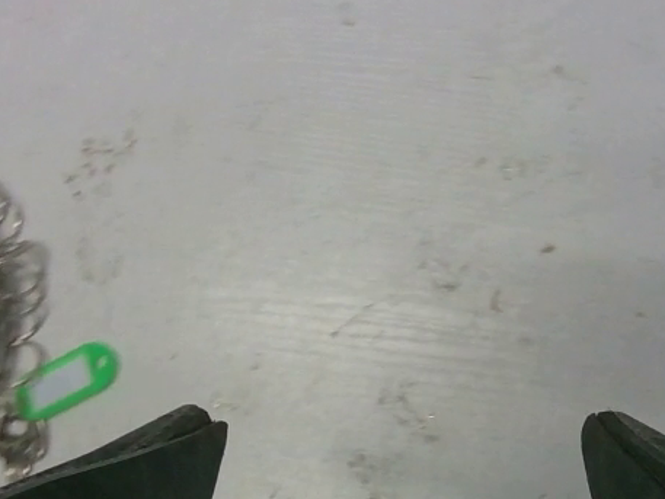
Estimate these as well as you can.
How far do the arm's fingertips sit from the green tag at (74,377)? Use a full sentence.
The straight-line distance between the gripper tips and the green tag at (74,377) is 19 cm.

